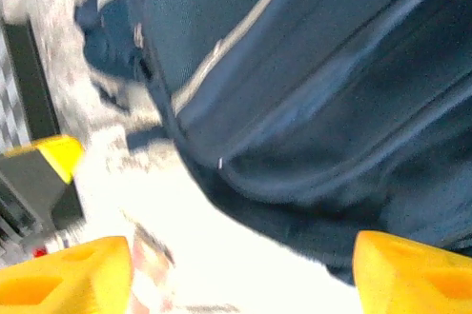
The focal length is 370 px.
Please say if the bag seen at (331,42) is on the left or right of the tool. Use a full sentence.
Horizontally, the bag seen at (331,42) is offset from the gripper to the right.
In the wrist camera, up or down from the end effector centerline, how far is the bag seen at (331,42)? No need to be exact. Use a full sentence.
Aligning the fingers with the bag seen at (331,42), as seen in the wrist camera, takes a vertical move of 3 cm up.
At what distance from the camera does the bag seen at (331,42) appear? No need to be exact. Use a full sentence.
The bag seen at (331,42) lies at roughly 16 cm from the camera.
